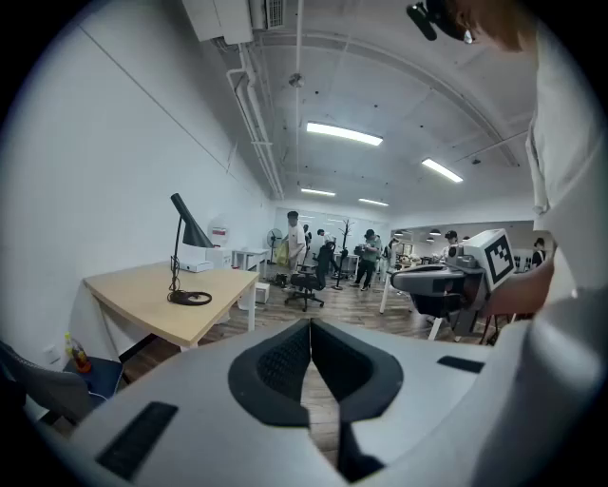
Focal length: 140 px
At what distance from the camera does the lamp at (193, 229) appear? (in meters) 0.57
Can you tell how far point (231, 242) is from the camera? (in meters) 2.76
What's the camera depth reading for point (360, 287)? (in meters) 3.72
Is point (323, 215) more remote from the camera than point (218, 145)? yes
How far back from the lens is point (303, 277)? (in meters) 2.29
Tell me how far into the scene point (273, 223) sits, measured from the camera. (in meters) 5.46
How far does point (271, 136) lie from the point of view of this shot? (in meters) 2.22
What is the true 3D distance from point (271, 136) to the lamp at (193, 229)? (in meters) 2.55
